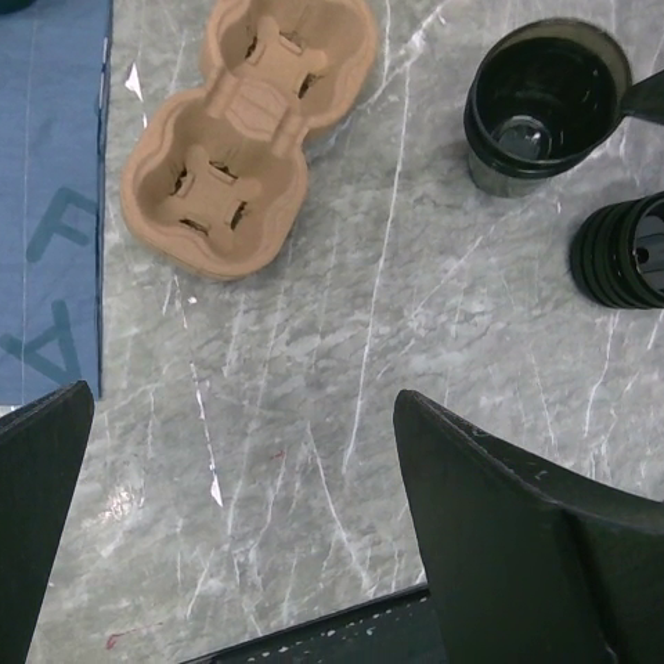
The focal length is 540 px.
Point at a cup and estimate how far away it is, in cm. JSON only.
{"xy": [548, 89], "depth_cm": 37.0}
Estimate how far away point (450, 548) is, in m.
0.106
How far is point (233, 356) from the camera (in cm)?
40.0
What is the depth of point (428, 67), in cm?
44.3
